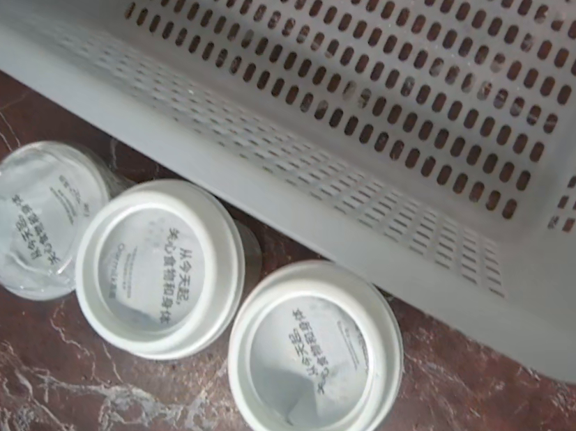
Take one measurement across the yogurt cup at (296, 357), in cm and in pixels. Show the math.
Real span ≈ 6.9 cm
Edge pixels: (229, 357), (402, 357)
Span in pixels = 402 - 229 = 173 px
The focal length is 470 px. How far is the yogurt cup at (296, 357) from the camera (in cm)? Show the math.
Depth = focal length * real span / span in pixels = 470 * 6.9 / 173 = 18.7 cm
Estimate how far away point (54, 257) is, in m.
0.226
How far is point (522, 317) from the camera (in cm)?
15.2
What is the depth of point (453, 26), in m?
0.257
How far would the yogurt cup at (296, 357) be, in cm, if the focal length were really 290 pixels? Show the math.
Depth = focal length * real span / span in pixels = 290 * 6.9 / 173 = 11.6 cm
